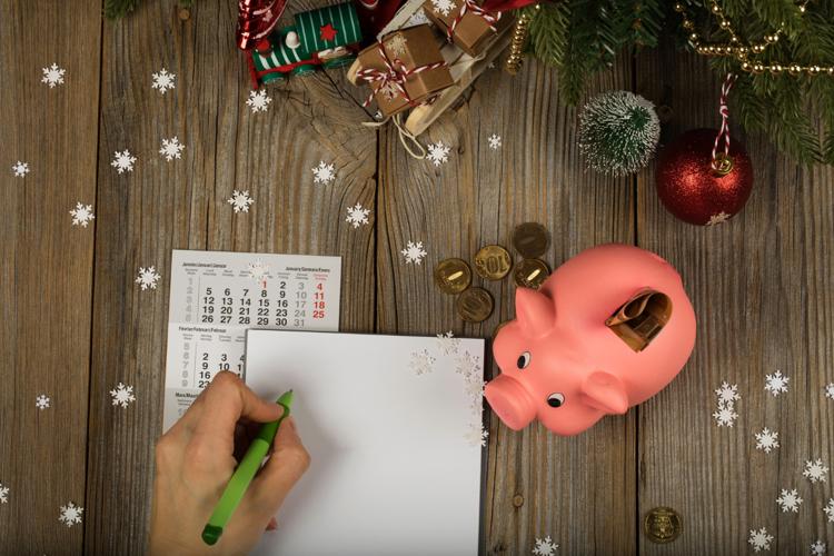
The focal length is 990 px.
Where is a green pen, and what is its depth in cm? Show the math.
Pixel: (245, 474)
Edges: (206, 543), (291, 390)
Apparent size = sqrt((291 - 206)^2 + (543 - 390)^2) = 175 px
Actual size: about 10.0 cm
Depth = focal length * actual size / apparent size = 990 * 10.0 / 175 = 56.6 cm
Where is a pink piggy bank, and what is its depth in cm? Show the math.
Pixel: (592, 340)
Edges: (494, 409), (678, 276)
Apparent size = sqrt((678 - 494)^2 + (409 - 276)^2) = 227 px
Actual size: about 13.0 cm
Depth = focal length * actual size / apparent size = 990 * 13.0 / 227 = 56.7 cm
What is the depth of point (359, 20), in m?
0.640
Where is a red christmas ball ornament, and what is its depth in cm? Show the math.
Pixel: (702, 179)
Edges: (658, 158), (746, 199)
Apparent size = sqrt((746 - 658)^2 + (199 - 158)^2) = 97 px
Actual size: about 5.8 cm
Depth = focal length * actual size / apparent size = 990 * 5.8 / 97 = 59.2 cm
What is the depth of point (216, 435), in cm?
58.3
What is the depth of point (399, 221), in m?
0.658
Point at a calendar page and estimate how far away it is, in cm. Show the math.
Pixel: (236, 310)
Edges: (167, 359), (338, 257)
Apparent size = sqrt((338 - 167)^2 + (359 - 257)^2) = 199 px
Actual size: about 13.1 cm
Depth = focal length * actual size / apparent size = 990 * 13.1 / 199 = 65.2 cm
